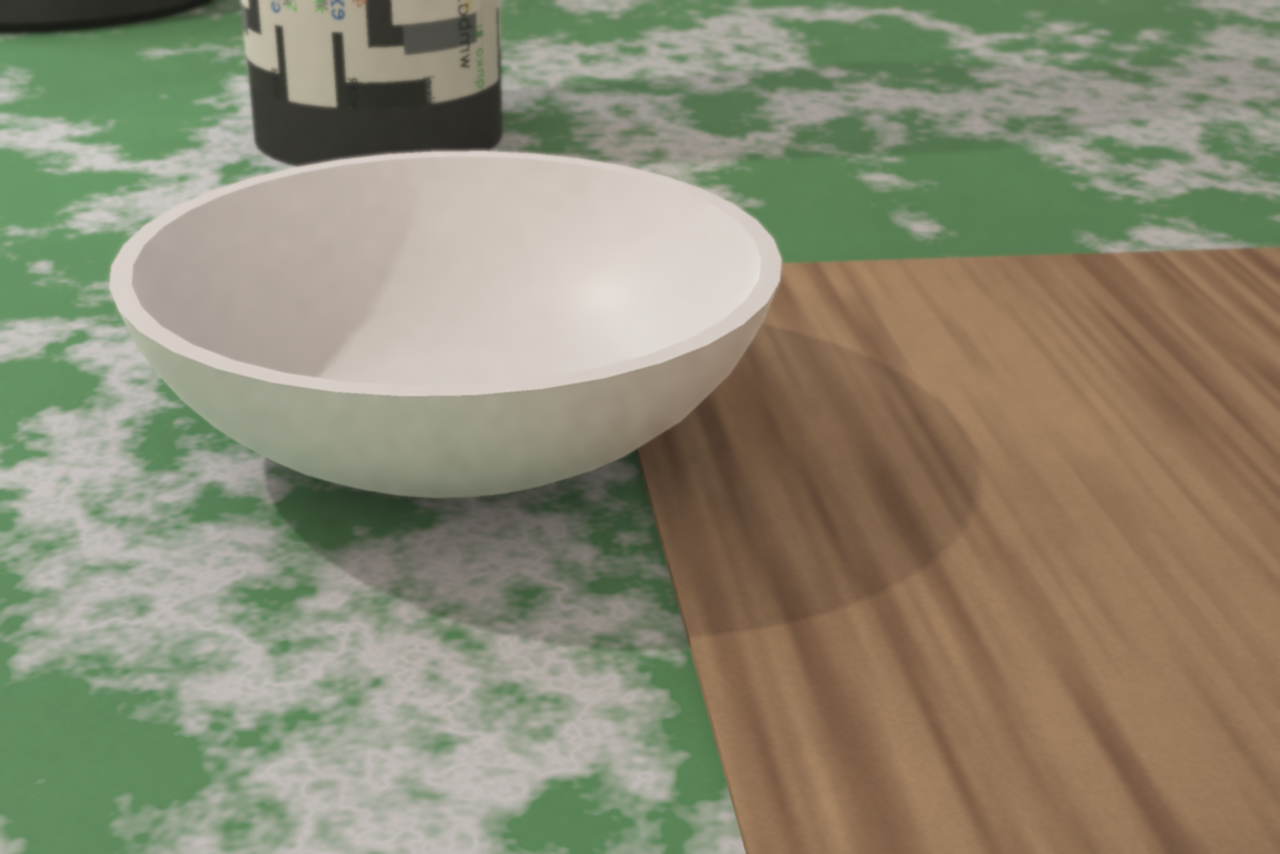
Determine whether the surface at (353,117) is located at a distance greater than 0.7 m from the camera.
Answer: no
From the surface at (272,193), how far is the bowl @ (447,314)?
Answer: 0.035 m
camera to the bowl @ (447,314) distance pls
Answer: 0.280 m
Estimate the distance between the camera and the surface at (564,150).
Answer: 0.387 m
